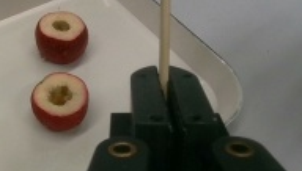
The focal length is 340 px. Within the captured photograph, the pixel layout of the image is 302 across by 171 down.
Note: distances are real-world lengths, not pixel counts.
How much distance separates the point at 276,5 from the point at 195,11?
7.5cm

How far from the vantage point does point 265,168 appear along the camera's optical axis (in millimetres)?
66

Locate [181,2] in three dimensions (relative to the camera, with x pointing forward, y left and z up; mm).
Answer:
(268, -23, 65)

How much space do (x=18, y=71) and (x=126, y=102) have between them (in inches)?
2.59

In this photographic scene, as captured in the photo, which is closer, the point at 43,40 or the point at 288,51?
the point at 43,40

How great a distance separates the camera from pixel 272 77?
23.9 cm

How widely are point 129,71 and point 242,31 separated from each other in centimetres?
10.1

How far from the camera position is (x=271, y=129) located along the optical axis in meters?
0.212

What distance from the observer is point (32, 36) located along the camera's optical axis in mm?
211

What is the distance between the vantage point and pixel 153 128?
3.10 inches

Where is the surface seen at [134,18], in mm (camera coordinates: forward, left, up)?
(241, 12, 48)

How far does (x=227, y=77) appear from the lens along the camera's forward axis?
20.9cm

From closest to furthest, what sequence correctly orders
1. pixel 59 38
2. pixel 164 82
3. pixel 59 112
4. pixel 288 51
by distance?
pixel 164 82 < pixel 59 112 < pixel 59 38 < pixel 288 51

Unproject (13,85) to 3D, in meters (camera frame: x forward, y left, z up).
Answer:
(0.187, 0.078, 0.000)

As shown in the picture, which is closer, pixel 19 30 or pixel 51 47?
pixel 51 47

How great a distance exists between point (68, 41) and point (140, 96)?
0.364 feet

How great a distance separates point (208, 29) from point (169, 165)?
0.617 ft

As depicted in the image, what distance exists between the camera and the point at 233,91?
0.669ft

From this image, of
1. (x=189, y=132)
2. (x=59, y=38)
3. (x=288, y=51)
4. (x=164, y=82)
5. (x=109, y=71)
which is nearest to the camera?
(x=189, y=132)

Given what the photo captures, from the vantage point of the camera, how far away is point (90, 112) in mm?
189

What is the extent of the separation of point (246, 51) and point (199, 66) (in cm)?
4.9

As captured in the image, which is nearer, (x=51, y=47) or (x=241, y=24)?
(x=51, y=47)

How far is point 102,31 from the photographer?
227 mm
